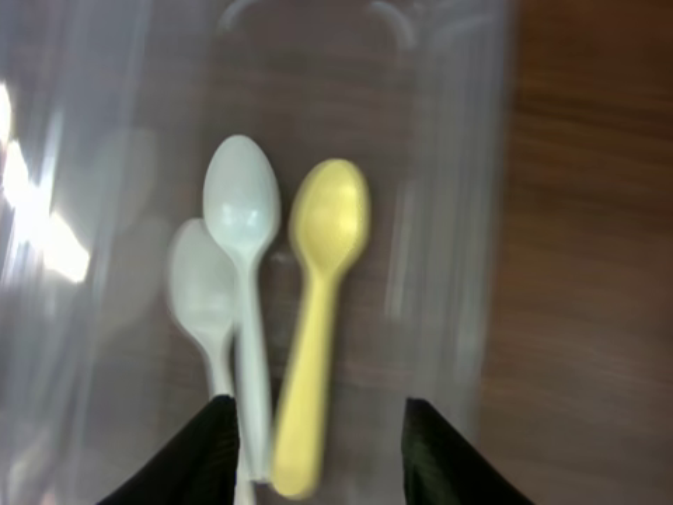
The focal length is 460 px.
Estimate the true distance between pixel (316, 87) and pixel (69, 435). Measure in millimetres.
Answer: ~219mm
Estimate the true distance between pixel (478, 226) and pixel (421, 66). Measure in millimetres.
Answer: ~90mm
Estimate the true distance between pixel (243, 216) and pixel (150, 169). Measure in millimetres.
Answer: ~60mm
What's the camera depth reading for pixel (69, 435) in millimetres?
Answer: Looks like 223mm.
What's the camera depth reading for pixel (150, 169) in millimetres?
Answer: Estimated at 234mm.
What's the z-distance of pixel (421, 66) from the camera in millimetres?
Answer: Looks like 241mm.
